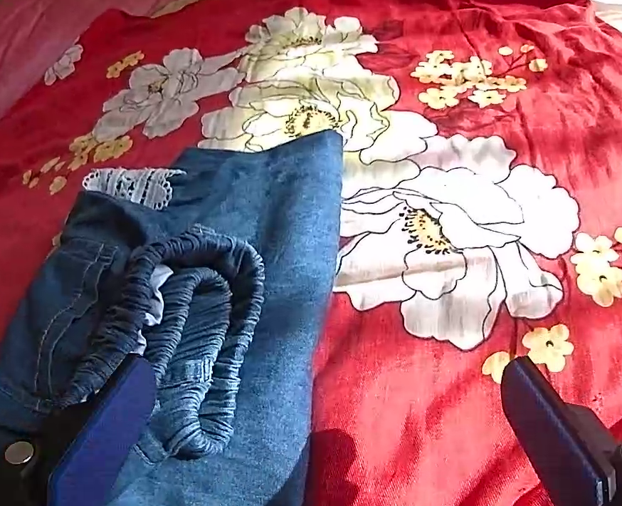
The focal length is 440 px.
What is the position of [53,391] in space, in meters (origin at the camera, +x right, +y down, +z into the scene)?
(-0.118, 0.064, 0.168)

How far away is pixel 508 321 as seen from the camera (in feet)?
0.59

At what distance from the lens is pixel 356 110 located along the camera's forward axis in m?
0.31

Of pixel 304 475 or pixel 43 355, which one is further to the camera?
pixel 43 355

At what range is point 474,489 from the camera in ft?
0.45

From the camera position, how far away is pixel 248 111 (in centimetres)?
33.0

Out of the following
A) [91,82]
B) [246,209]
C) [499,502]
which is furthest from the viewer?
[91,82]

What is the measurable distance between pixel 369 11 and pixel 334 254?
1.146 feet

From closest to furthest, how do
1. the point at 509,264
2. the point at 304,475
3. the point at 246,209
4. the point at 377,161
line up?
the point at 304,475 → the point at 509,264 → the point at 246,209 → the point at 377,161

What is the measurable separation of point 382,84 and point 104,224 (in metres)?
0.23

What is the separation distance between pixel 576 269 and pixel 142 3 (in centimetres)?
86.0

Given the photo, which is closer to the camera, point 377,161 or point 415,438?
point 415,438

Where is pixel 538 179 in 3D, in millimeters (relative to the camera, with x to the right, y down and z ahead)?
(129, -41, 222)

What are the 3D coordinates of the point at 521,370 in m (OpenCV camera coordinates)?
(0.053, 0.030, 0.099)

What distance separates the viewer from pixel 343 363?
0.18 meters

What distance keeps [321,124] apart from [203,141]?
9.1 centimetres

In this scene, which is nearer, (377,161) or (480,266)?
(480,266)

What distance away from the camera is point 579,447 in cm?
6.8

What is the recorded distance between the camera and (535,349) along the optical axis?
167 millimetres

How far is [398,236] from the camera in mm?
218

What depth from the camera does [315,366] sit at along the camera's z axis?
0.19m

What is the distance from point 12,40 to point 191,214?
622 millimetres
